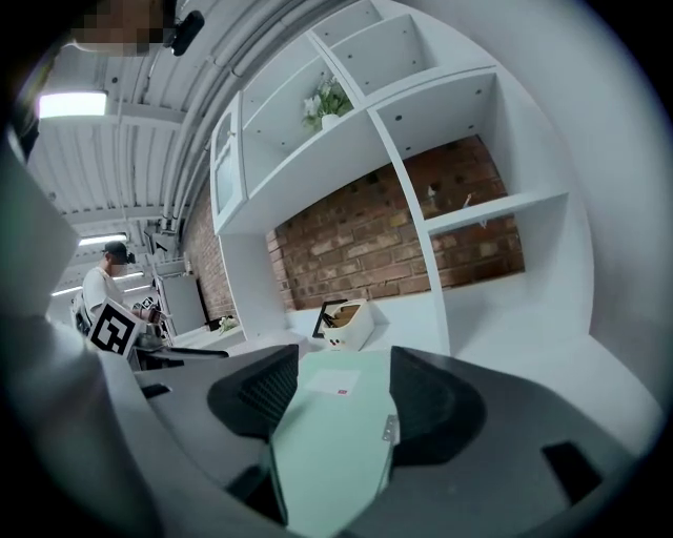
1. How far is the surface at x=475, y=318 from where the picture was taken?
0.321 metres from the camera.
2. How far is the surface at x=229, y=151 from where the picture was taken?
0.469 metres from the camera.
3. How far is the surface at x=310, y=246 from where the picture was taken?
0.719 metres from the camera.
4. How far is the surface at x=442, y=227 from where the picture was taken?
0.215 metres from the camera.
